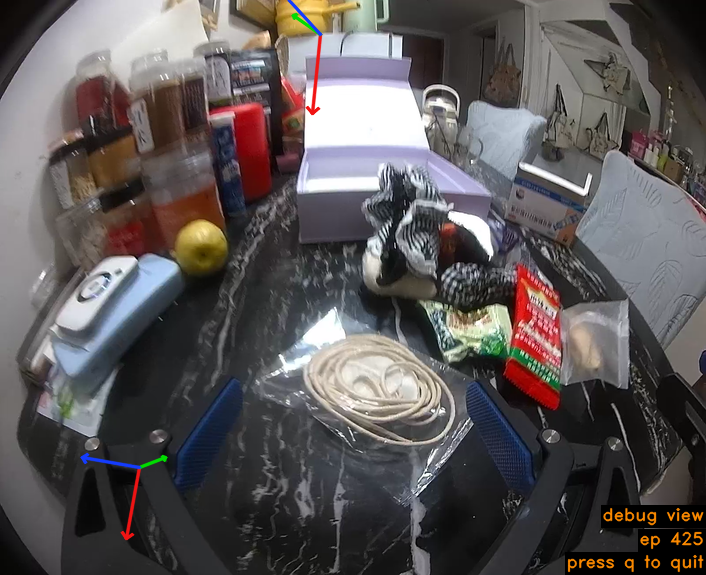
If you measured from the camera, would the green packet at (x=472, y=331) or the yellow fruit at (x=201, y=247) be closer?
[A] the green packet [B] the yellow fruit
[A] the green packet
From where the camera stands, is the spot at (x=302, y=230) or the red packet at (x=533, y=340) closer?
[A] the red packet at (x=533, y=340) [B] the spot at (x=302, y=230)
[A] the red packet at (x=533, y=340)
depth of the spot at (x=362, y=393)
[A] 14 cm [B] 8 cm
[A] 14 cm
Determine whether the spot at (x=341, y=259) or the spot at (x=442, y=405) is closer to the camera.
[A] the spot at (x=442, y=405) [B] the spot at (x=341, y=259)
[A] the spot at (x=442, y=405)
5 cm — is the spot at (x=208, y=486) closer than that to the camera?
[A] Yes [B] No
[B] No
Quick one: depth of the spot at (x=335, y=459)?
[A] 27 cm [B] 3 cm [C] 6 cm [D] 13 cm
[D] 13 cm
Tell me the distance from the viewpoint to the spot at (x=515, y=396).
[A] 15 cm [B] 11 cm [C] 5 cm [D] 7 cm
[A] 15 cm
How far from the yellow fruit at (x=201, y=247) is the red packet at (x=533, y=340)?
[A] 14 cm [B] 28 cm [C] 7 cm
[B] 28 cm
